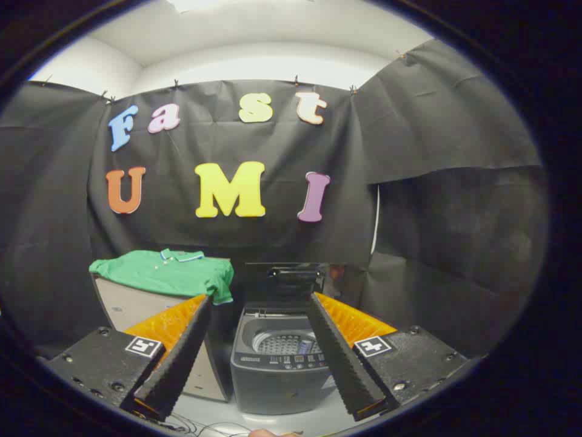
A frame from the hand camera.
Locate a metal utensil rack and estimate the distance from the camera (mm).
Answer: This photo doesn't show any metal utensil rack.
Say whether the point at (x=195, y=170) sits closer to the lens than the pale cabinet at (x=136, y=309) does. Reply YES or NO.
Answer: NO.
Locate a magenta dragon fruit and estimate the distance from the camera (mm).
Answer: No magenta dragon fruit in view, so I can't say.
